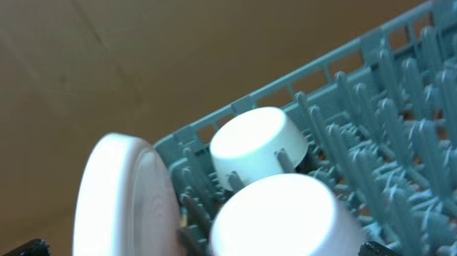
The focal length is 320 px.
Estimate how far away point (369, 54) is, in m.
0.42
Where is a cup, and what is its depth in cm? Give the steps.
Pixel: (287, 238)
Edges: (212, 249), (363, 237)
Size in the image = √((363 - 212)² + (249 - 237)²) = 151 px
True size ≈ 10.6 cm
Depth = focal length × true size / size in the image = 320 × 10.6 / 151 = 22.5 cm
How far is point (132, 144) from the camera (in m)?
0.20
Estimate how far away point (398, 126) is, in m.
0.29
